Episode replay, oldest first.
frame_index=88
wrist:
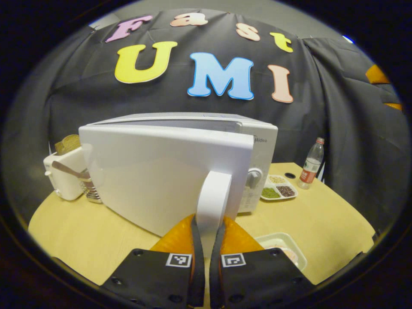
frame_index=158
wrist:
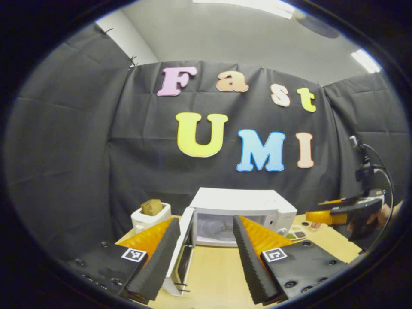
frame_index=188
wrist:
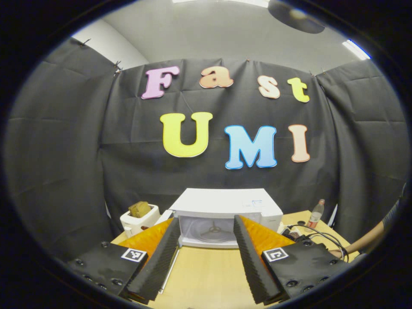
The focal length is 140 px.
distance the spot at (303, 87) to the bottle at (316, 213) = 1224 millimeters
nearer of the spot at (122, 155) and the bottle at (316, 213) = the bottle at (316, 213)
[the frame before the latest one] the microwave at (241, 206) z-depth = 482 millimeters
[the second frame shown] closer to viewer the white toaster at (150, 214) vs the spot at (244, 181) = the white toaster at (150, 214)
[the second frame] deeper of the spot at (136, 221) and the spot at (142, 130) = the spot at (142, 130)
